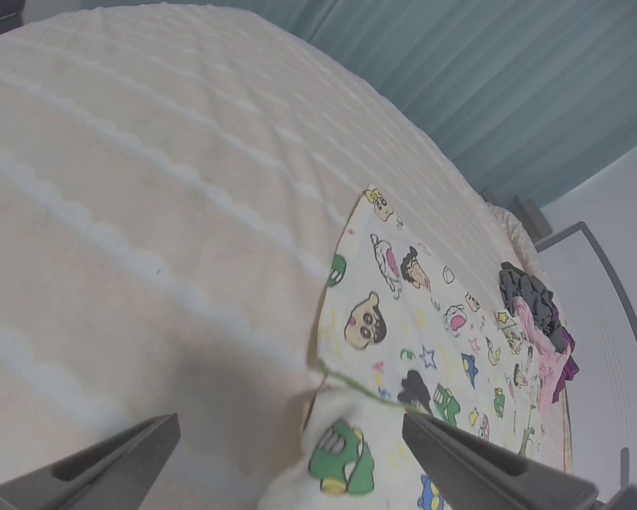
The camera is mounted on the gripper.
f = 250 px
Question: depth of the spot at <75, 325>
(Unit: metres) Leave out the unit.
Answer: 0.079

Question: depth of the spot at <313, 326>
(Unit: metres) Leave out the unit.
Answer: 0.160

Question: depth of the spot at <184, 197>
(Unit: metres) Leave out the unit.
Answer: 0.154

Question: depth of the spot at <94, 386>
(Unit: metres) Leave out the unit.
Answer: 0.071

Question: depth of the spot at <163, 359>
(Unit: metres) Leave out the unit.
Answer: 0.097

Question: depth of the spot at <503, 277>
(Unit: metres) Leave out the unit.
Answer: 0.577

